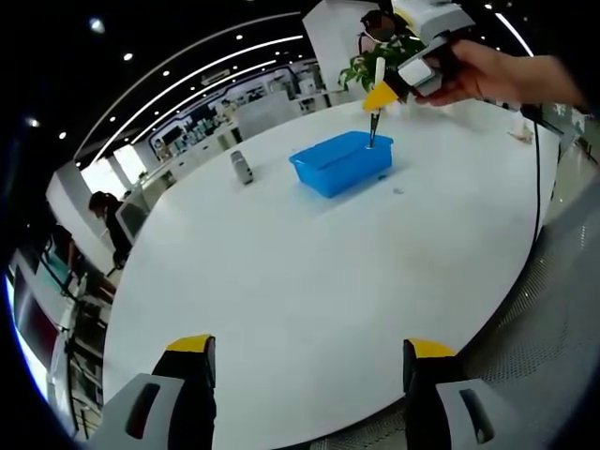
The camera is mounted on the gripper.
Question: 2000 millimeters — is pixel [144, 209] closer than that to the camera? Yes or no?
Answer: Yes.

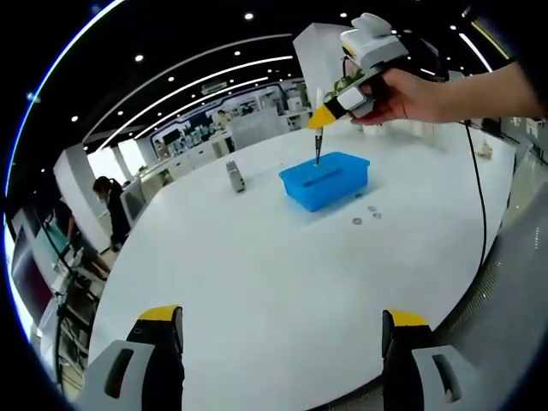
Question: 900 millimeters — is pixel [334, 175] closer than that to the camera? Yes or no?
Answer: Yes.

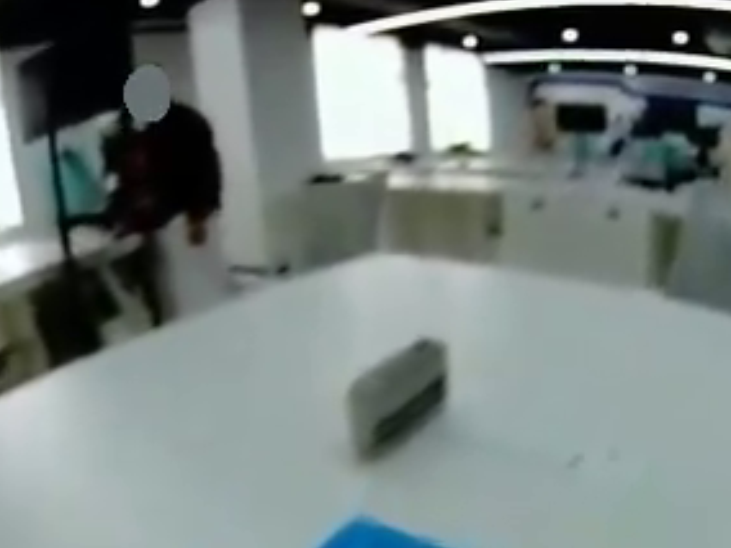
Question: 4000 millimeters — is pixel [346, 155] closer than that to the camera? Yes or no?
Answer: No.

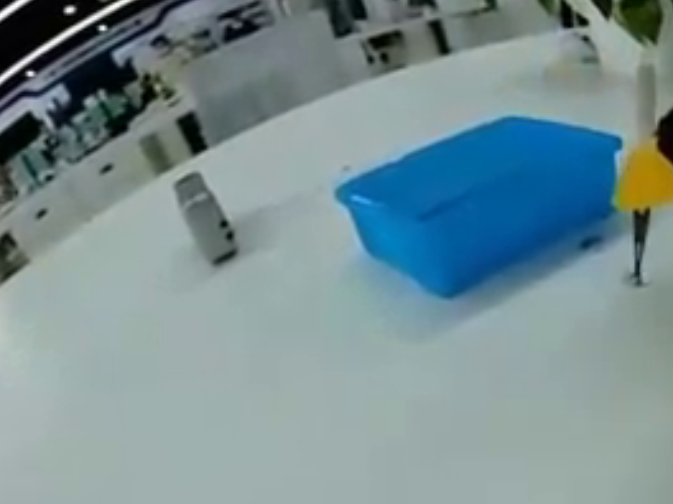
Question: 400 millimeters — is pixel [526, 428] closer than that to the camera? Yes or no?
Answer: Yes.

